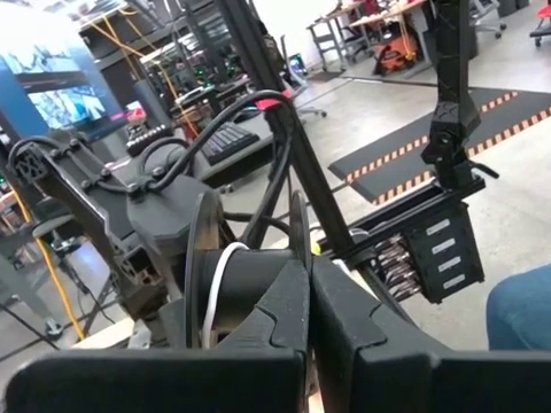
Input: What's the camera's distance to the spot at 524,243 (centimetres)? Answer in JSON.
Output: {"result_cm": 149.3}
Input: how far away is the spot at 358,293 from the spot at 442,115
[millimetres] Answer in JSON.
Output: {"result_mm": 627}
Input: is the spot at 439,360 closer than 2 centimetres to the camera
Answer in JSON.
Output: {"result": false}
